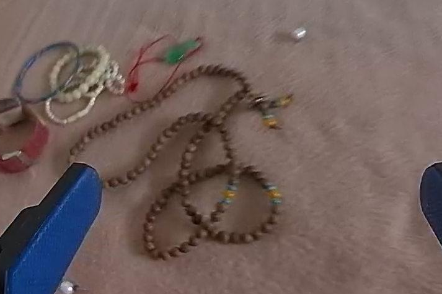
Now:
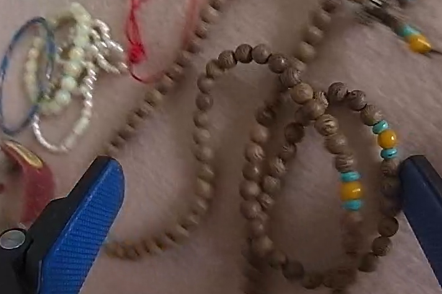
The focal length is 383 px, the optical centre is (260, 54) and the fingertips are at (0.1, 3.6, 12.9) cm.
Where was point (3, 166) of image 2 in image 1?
[13, 117]
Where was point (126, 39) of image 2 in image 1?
[128, 78]
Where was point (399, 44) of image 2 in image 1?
[264, 122]
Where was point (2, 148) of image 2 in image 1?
[22, 105]
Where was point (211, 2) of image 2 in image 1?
[182, 77]
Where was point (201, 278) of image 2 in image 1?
[127, 205]
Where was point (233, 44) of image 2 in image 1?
[186, 100]
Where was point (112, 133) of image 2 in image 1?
[102, 121]
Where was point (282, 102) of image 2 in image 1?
[201, 133]
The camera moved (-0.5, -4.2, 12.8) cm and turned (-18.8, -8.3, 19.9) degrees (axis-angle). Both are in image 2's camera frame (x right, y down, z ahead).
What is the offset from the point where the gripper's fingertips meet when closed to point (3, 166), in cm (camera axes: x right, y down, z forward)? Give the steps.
Match in image 1: (13, 117)
Lens distortion: too large to triangulate
Estimated depth ≈ 16.5 cm
Right of the camera ≈ -13.8 cm
Down from the camera ≈ 6.0 cm
Offset = (right, down, depth) - fingertips = (-13.8, 6.0, 16.5) - (0.1, 3.6, 12.9) = (-13.9, 2.4, 3.6) cm
Would the fingertips close on that exact spot? no
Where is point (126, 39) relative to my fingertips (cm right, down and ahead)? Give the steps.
Match in image 1: (128, 78)
Lens distortion: small
With the camera's turn undone = (128, 78) rotated by (18.8, 8.3, -19.9) degrees = (179, -12)
Disparity in x = 179 - 126 = 53 px
Pixels from centre = 179 - 260 = -81 px
Depth = (focal length * move right - pixels from centre * move ahead) / disparity = (383 * (-0.5) - (-81) * 12.8) / 53 = (-191.5 - (-1036.8)) / 53 = 845.3 / 53 = 15.9 cm
Right of the camera ≈ -5.9 cm
Down from the camera ≈ -0.7 cm
Offset = (right, down, depth) - fingertips = (-5.9, -0.7, 15.9) - (0.1, 3.6, 12.9) = (-6.0, -4.3, 3.0) cm
Would the fingertips close on that exact spot? no
